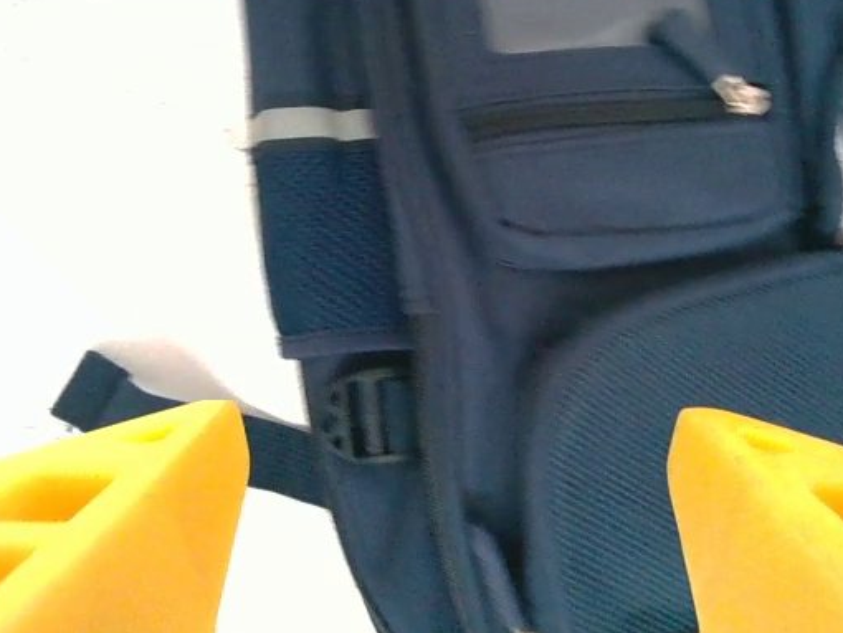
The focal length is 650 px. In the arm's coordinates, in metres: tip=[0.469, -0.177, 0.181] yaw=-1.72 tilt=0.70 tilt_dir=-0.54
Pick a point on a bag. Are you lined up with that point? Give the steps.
Bag: pixel (622, 176)
Going straight down, the gripper lands at: (346, 373)
Error right in the image ≈ 0.077 m
Error up in the image ≈ 0.063 m
Image right, in the arm's axes = (cos(yaw), sin(yaw)) = (cos(-1.72), sin(-1.72)) = (-0.149, -0.989)
Image up, in the arm's axes = (-sin(yaw), cos(yaw)) = (0.989, -0.149)
Move = error right * image right + error up * image up = 0.077 * (-0.149, -0.989) + 0.063 * (0.989, -0.149) = (0.051, -0.086) m
Goal = tip + move = (0.469, -0.177) + (0.051, -0.086) = (0.520, -0.263) m
Length of the move = sqrt(0.051^2 + (-0.086)^2) = 0.100 m
Lined up (within 0.02 m)? 0.100 >= 0.02, so no
